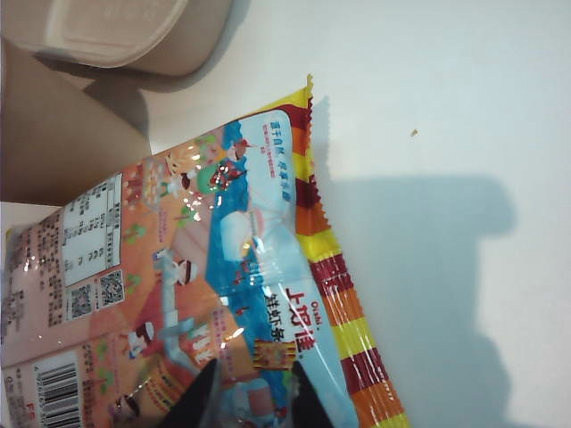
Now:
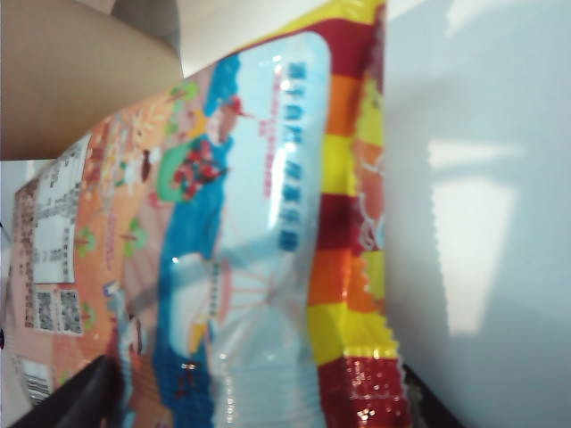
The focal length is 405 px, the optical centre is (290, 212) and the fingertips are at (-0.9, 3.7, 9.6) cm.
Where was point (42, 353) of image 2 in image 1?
[73, 338]
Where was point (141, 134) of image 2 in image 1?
[176, 165]
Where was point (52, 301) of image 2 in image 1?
[91, 289]
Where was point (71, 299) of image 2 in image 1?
[114, 277]
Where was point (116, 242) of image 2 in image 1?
[169, 224]
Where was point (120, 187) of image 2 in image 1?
[165, 195]
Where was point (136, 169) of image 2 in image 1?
[178, 183]
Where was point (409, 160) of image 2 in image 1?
[320, 180]
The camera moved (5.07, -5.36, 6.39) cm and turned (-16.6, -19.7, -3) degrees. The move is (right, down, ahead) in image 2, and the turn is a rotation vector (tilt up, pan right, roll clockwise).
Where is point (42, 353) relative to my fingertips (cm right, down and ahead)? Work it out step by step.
Same point in image 1: (73, 338)
Lens distortion: small
With the camera's turn undone = (73, 338) rotated by (16.6, 19.7, 3) degrees = (233, 203)
Parallax in x = 233 - 42 = 191 px
Pixels from centre = 233 - 290 = -57 px
Depth = (focal length · move right - pixels from centre · move ahead) / parallax = (405 · 5.07 - (-57) · 6.39) / 191 = (2053.35 - (-364.23)) / 191 = 2417.58 / 191 = 12.7 cm
Right of the camera = (x - centre x) · depth / focal length = (42 - 290) · 12.7 / 405 = -7.8 cm
Down from the camera = (y - centre y) · depth / focal length = (353 - 212) · 12.7 / 405 = 4.4 cm
From the fingertips = (right, down, depth) - fingertips = (-7.8, 4.4, 12.7) - (-0.9, 3.7, 9.6) = (-6.9, 0.7, 3.1) cm
Between the fingers? no
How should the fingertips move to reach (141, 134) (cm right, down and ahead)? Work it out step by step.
Same point in image 1: (176, 165)
Lens distortion: small
With the camera's turn undone = (176, 165) rotated by (16.6, 19.7, 3) degrees = (322, 39)
Parallax in x = 322 - 141 = 181 px
Pixels from centre = 322 - 290 = 32 px
Depth = (focal length · move right - pixels from centre · move ahead) / parallax = (405 · 5.07 - 32 · 6.39) / 181 = (2053.35 - 204.48) / 181 = 1848.87 / 181 = 10.2 cm
Right of the camera = (x - centre x) · depth / focal length = (141 - 290) · 10.2 / 405 = -3.8 cm
Down from the camera = (y - centre y) · depth / focal length = (134 - 212) · 10.2 / 405 = -2.0 cm
From the fingertips = (right, down, depth) - fingertips = (-3.8, -2.0, 10.2) - (-0.9, 3.7, 9.6) = (-2.9, -5.7, 0.6) cm
Between the fingers? no
